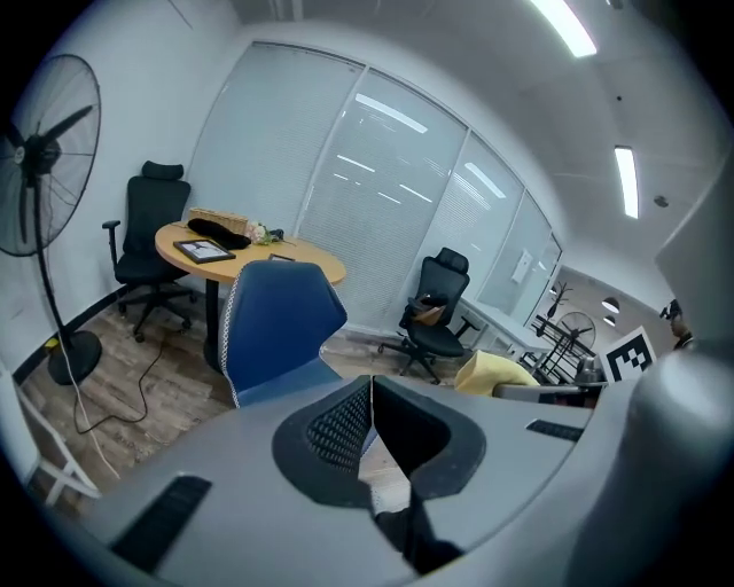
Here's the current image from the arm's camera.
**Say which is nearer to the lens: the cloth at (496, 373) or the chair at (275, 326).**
Between the chair at (275, 326) and the cloth at (496, 373), the nearer to the camera turns out to be the cloth.

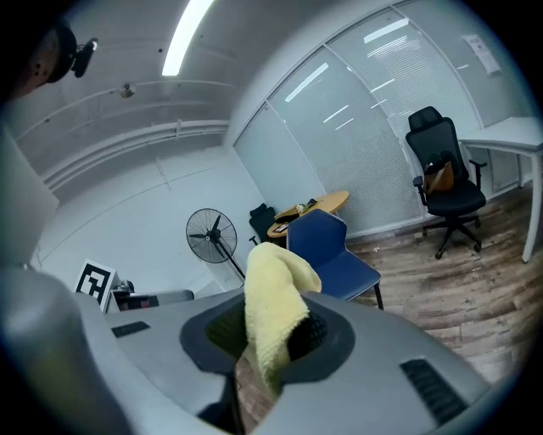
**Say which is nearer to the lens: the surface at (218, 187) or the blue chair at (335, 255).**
Between the blue chair at (335, 255) and the surface at (218, 187), the nearer to the camera turns out to be the blue chair at (335, 255).

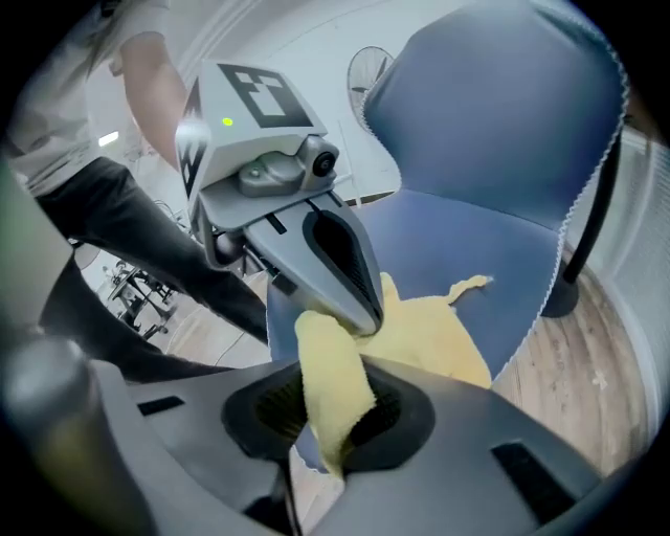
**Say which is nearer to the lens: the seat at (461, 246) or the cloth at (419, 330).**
Between the cloth at (419, 330) and the seat at (461, 246), the nearer to the camera turns out to be the cloth.

